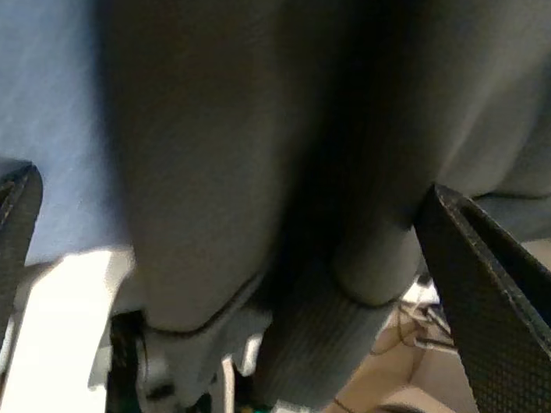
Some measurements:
At what distance from the camera does the dark fabric located at x=235, y=118 appear (inches)? Tell me briefly.
=> 4.5 in from the camera.
please estimate depth for pixel x=181, y=227
Report lengths in inches. Tell me briefly.
=> 5.0 in from the camera.
depth of pixel x=513, y=280
Report lengths in inches. Tell me briefly.
=> The camera is 4.0 in from pixel x=513, y=280.
does pixel x=316, y=342 exceed 10 in in distance from the camera
=> No.
Quick one: depth of pixel x=493, y=288 (inches)? Tell me briefly.
=> Approximately 3.9 in.
Compute the depth of pixel x=483, y=67 in camera coordinates. Report lengths in inches. Tell me briefly.
=> Roughly 4.8 in from the viewpoint.
